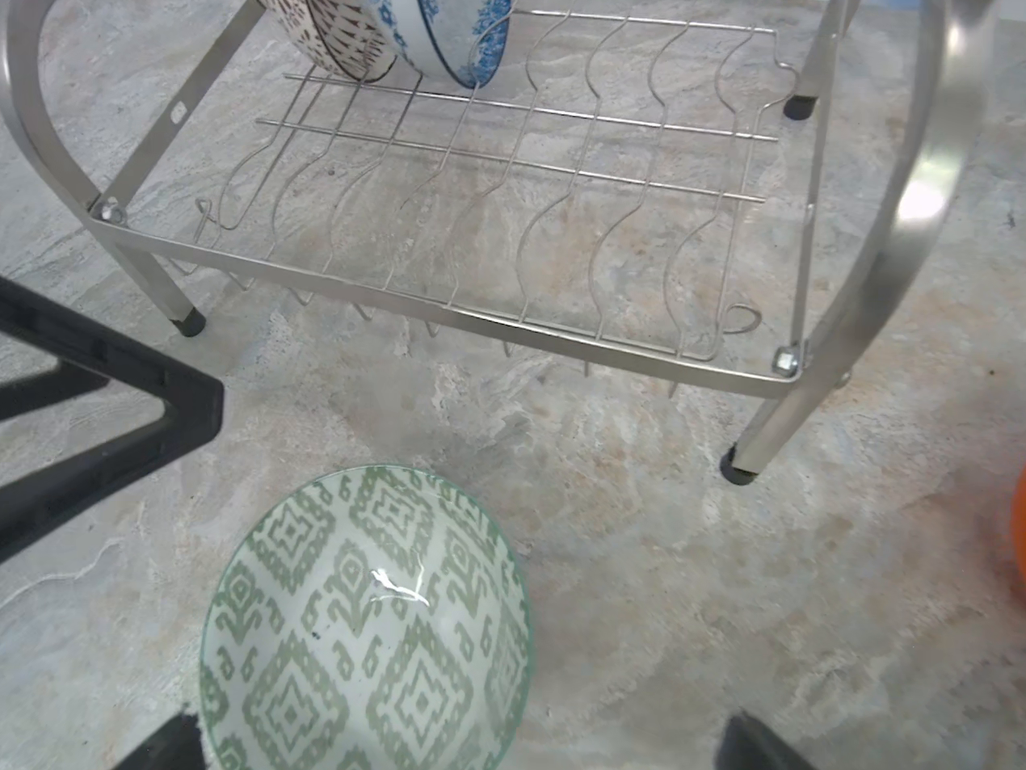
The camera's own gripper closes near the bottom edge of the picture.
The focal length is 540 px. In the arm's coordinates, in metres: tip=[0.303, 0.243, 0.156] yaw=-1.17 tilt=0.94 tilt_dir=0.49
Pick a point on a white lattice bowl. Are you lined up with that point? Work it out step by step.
White lattice bowl: pixel (367, 663)
Spot straight below the gripper: (512, 738)
Offset right in the picture ≈ -0.064 m
Offset up in the picture ≈ 0.026 m
Picture right, in the arm's axes = (cos(yaw), sin(yaw)) = (cos(-1.17), sin(-1.17)) = (0.390, -0.921)
Picture up, in the arm's axes = (-sin(yaw), cos(yaw)) = (0.921, 0.390)
Move = offset right × picture right + offset up × picture up = -0.064 × (0.390, -0.921) + 0.026 × (0.921, 0.390) = (-0.001, 0.069) m
Goal = tip + move = (0.303, 0.243) + (-0.001, 0.069) = (0.302, 0.312) m
Distance to move = √((-0.001)² + 0.069²) = 0.069 m
Lined up (within 0.02 m)? 0.069 ≥ 0.02, so no
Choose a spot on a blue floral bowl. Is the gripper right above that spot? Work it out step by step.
Blue floral bowl: pixel (458, 9)
Spot straight below the gripper: (512, 738)
Offset right in the picture ≈ -0.020 m
Offset up in the picture ≈ 0.354 m
Picture right, in the arm's axes = (cos(yaw), sin(yaw)) = (cos(-1.17), sin(-1.17)) = (0.390, -0.921)
Picture up, in the arm's axes = (-sin(yaw), cos(yaw)) = (0.921, 0.390)
Move = offset right × picture right + offset up × picture up = -0.020 × (0.390, -0.921) + 0.354 × (0.921, 0.390) = (0.318, 0.156) m
Goal = tip + move = (0.303, 0.243) + (0.318, 0.156) = (0.621, 0.399) m
Distance to move = √(0.318² + 0.156²) = 0.354 m
Lined up (within 0.02 m)? 0.354 ≥ 0.02, so no
